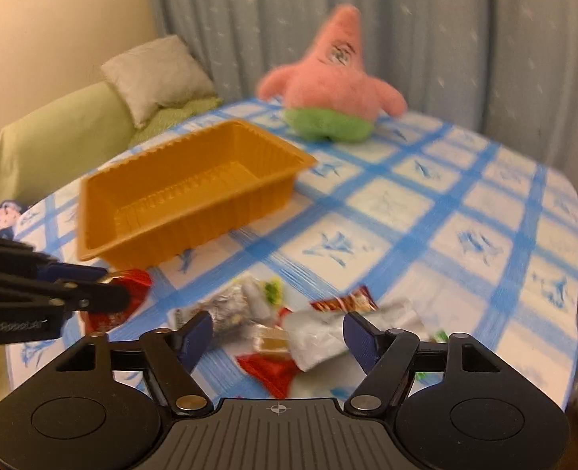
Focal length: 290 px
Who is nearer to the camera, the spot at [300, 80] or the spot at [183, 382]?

the spot at [183, 382]

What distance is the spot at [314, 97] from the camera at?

around 42.4 cm

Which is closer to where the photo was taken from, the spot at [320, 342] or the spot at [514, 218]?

the spot at [320, 342]

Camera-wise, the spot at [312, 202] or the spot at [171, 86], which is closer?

the spot at [312, 202]

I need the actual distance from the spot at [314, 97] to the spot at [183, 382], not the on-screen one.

around 44.3 cm

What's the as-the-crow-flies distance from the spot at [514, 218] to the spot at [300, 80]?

around 37.7 cm

